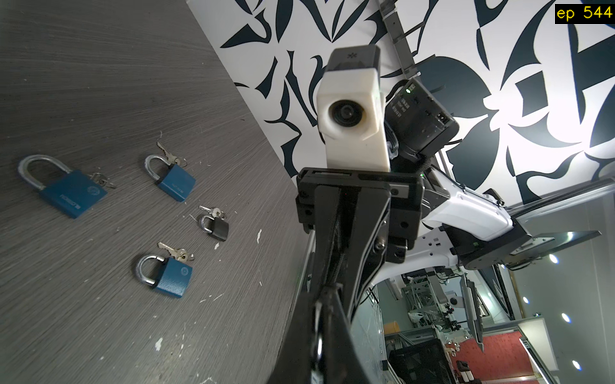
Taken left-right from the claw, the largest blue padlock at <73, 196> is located 9.4 in left.
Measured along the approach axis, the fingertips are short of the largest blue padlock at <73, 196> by 5.0 in.
